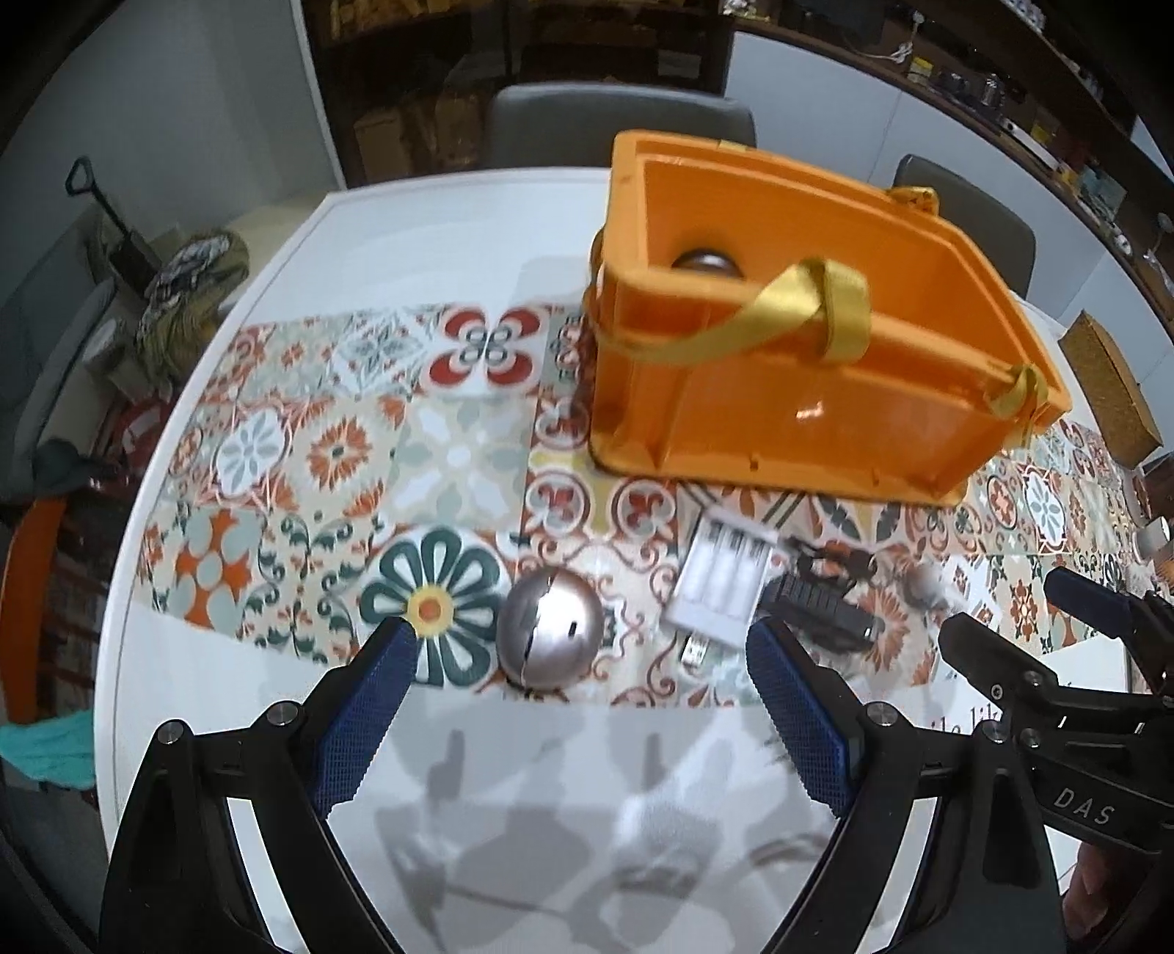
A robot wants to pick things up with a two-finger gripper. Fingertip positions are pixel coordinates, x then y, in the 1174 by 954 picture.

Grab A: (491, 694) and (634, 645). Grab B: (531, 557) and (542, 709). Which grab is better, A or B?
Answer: B

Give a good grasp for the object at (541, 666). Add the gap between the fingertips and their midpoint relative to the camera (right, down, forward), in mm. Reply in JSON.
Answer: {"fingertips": [[478, 652], [621, 609]], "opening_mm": 80, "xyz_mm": [-16, 70, 231]}

